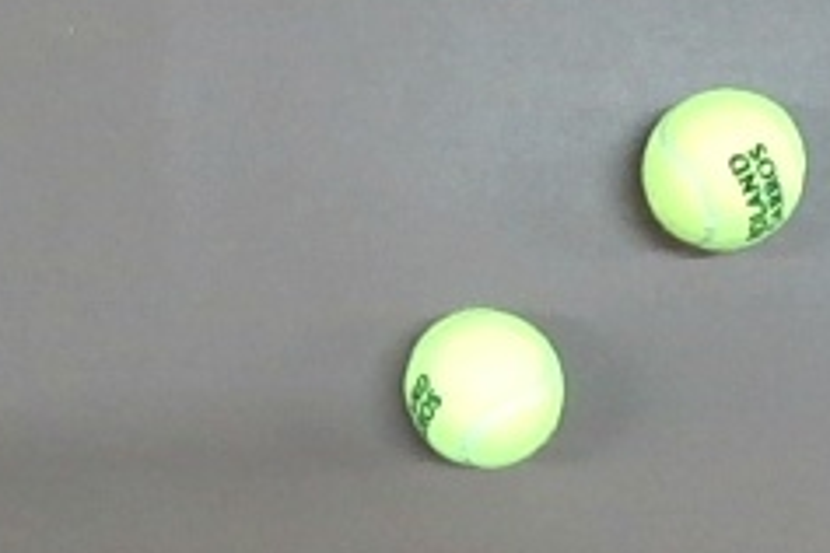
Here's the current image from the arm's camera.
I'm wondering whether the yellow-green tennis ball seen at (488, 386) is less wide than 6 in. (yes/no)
yes
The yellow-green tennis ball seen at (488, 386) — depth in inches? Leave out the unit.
22.1
